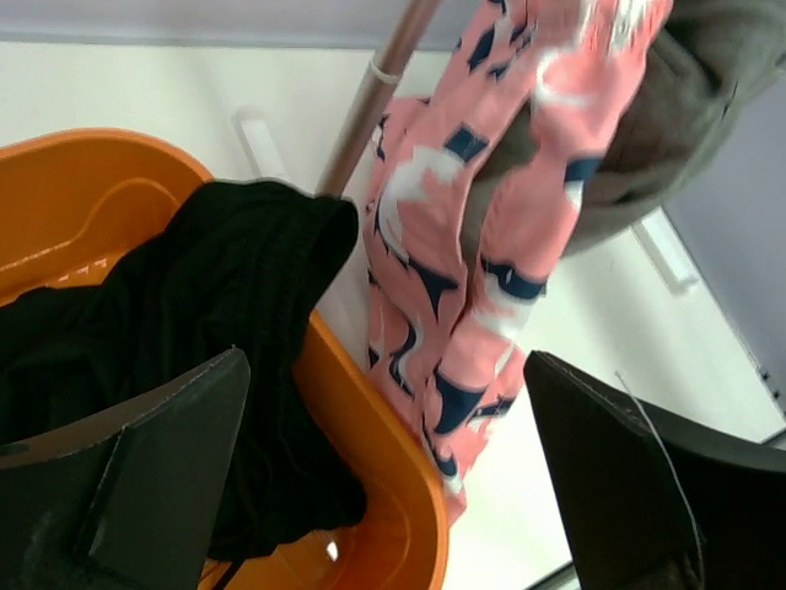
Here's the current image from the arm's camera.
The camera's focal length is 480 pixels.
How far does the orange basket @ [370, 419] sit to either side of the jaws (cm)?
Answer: left: 1.5 cm
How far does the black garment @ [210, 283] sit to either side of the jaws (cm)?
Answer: left: 12.1 cm
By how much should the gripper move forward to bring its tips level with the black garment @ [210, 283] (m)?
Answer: ~0.131 m
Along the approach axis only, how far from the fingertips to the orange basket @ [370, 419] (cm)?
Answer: ~6.6 cm
